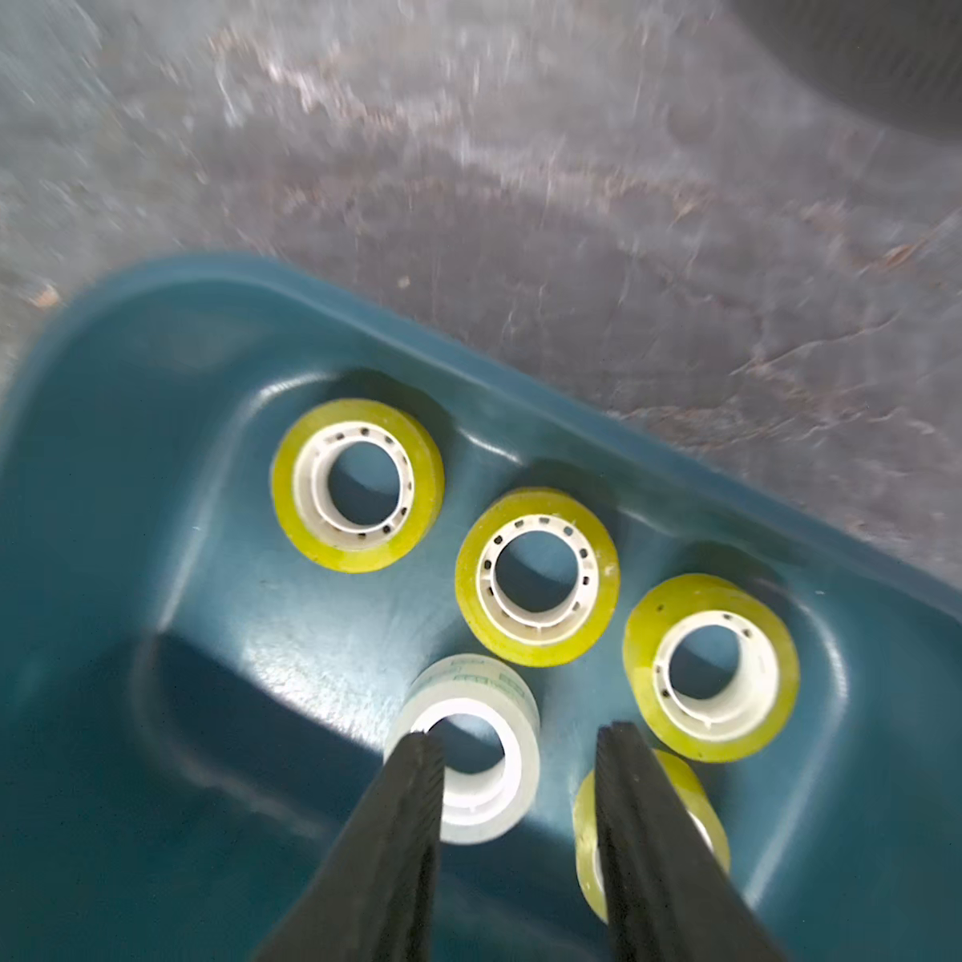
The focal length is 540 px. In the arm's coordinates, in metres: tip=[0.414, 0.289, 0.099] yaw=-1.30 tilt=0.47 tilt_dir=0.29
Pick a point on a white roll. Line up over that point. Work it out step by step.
White roll: at (496, 804)
Where the gripper would land: (525, 652)
Error right in the image ~ -0.009 m
Error up in the image ~ -0.043 m
Image right, in the arm's axes = (cos(yaw), sin(yaw)) = (cos(-1.30), sin(-1.30)) = (0.267, -0.964)
Image up, in the arm's axes = (-sin(yaw), cos(yaw)) = (0.964, 0.267)
Move = error right * image right + error up * image up = -0.009 * (0.267, -0.964) + (-0.043) * (0.964, 0.267) = (-0.044, -0.003) m
Goal = tip + move = (0.414, 0.289) + (-0.044, -0.003) = (0.370, 0.286) m
Length of the move = sqrt((-0.044)**2 + (-0.003)**2) = 0.044 m
Already lined up (within 0.02 m)? 0.044 >= 0.02, so no
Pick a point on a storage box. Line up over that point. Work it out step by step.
Storage box: at (94, 467)
Where the gripper would land: (525, 652)
Error right in the image ~ -0.114 m
Error up in the image ~ 0.050 m
Image right, in the arm's axes = (cos(yaw), sin(yaw)) = (cos(-1.30), sin(-1.30)) = (0.267, -0.964)
Image up, in the arm's axes = (-sin(yaw), cos(yaw)) = (0.964, 0.267)
Move = error right * image right + error up * image up = -0.114 * (0.267, -0.964) + 0.050 * (0.964, 0.267) = (0.018, 0.123) m
Goal = tip + move = (0.414, 0.289) + (0.018, 0.123) = (0.432, 0.412) m
Length of the move = sqrt(0.018**2 + 0.123**2) = 0.124 m
Already lined up (within 0.02 m)? 0.124 >= 0.02, so no
